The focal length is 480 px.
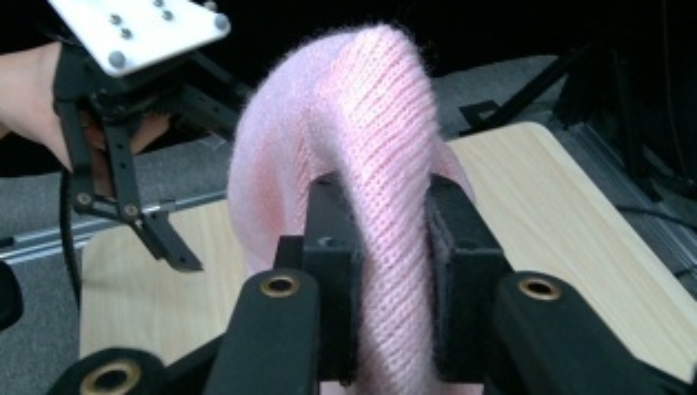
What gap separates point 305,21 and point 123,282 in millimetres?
857

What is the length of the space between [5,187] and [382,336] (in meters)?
1.787

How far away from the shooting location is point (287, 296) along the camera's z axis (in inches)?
2.77

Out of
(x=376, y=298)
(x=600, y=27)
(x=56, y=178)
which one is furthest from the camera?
(x=56, y=178)

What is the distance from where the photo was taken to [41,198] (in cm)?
142.0

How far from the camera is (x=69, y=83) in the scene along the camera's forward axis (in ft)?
0.768

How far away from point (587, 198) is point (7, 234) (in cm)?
150.5

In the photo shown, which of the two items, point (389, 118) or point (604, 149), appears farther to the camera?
point (604, 149)

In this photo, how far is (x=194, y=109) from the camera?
26.2 cm

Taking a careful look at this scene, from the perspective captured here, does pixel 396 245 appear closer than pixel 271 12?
Yes

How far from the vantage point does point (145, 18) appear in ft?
0.709

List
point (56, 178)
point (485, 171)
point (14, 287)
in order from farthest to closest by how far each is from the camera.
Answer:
point (56, 178) → point (485, 171) → point (14, 287)

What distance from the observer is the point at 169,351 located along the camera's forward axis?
0.468 metres

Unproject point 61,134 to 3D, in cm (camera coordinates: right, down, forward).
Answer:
(-15.6, -3.4, 25.4)

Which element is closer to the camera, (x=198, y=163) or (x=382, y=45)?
(x=382, y=45)

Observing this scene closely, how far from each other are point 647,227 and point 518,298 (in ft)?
5.082

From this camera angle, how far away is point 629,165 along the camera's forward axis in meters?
1.476

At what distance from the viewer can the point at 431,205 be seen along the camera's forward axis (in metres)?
0.095

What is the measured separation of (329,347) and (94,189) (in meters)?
0.202

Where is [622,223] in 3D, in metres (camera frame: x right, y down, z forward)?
(0.310, 0.028, 0.557)

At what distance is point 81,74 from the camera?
23.5cm

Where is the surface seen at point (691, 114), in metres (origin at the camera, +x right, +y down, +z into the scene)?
(0.937, -0.228, 1.332)
